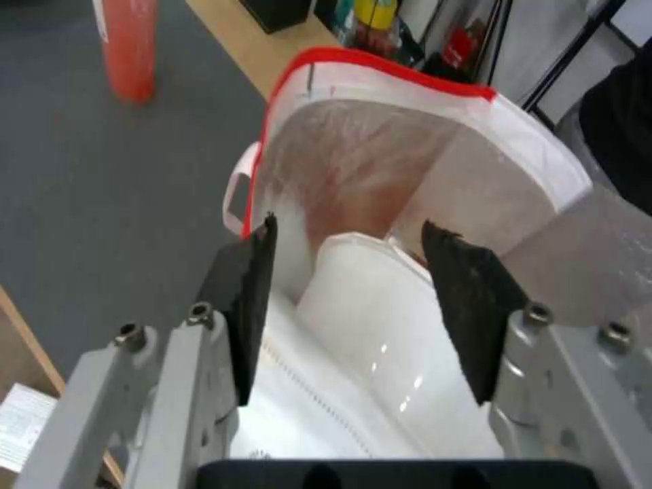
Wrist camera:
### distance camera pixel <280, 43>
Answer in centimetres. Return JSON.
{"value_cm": 66.6}

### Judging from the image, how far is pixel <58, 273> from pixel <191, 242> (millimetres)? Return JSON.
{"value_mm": 139}

